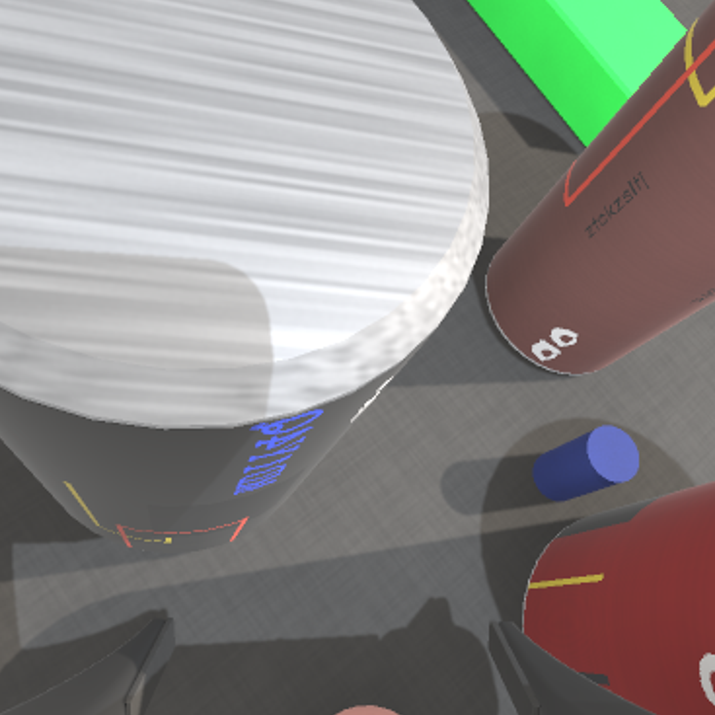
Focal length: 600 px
Checking the can located at (145, 184) against the cap located at (587, 464), the one with less depth is the can.
The 3D distance between the cap located at (587, 464) and the can located at (145, 184) comes to 139mm.
The distance from the camera to the spot at pixel (234, 675) is 138mm.
Ranking the spot at pixel (499, 131) and the spot at pixel (587, 486) by depth, the farther comes out as the spot at pixel (499, 131).
In this image, the depth of the spot at pixel (639, 34) is roughly 246mm.
Taking depth into account, the spot at pixel (587, 486) and the spot at pixel (437, 583) are 49mm apart.
The camera's distance to the spot at pixel (591, 41) comes out to 236mm.
Looking through the camera, the spot at pixel (437, 583) is about 163mm away.
